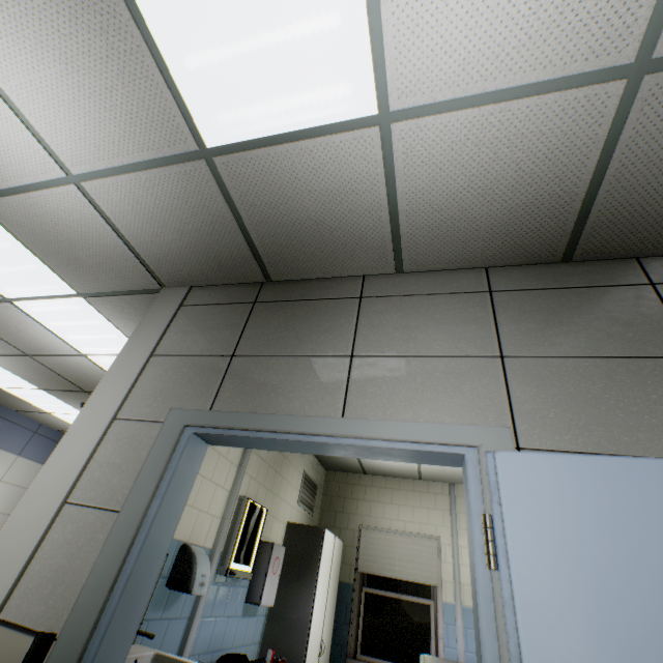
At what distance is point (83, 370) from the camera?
180 inches

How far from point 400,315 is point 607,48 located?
1.43 metres

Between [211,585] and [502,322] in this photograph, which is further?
[211,585]

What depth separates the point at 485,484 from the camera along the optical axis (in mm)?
1385

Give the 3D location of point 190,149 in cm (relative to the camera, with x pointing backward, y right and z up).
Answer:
(-187, -80, 102)

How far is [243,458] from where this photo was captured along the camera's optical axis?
11.8 feet

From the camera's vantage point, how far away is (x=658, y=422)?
1.41 m

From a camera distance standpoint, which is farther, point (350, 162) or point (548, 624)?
point (350, 162)

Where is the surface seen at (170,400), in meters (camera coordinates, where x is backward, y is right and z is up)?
(-2.10, -1.02, -0.44)

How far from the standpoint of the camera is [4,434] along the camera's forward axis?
6.65m

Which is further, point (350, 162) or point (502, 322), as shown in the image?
point (502, 322)

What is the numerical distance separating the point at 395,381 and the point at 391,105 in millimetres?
1356

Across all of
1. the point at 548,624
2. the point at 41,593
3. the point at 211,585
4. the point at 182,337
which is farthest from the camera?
the point at 211,585

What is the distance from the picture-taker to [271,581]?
12.6 ft

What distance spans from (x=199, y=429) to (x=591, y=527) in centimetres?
183

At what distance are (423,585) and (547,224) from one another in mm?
5763

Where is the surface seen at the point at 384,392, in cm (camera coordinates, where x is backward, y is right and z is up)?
(-179, 29, -33)

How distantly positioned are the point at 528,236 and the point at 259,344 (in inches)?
70.3

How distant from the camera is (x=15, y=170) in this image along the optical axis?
216 centimetres

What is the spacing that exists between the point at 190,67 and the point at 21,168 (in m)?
1.48

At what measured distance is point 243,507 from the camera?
3.49m

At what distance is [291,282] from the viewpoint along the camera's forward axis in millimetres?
2559

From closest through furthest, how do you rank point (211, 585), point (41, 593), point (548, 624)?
point (548, 624) → point (41, 593) → point (211, 585)
